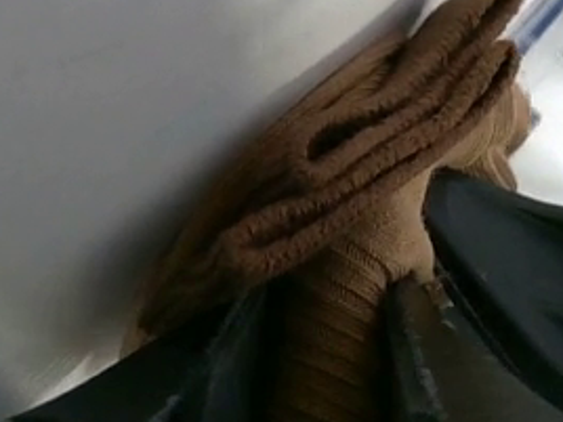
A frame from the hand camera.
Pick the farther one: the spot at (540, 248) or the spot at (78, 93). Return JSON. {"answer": "spot at (540, 248)"}
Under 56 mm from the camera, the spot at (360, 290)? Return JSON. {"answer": false}
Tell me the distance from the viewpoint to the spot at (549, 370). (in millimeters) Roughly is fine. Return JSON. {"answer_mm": 144}
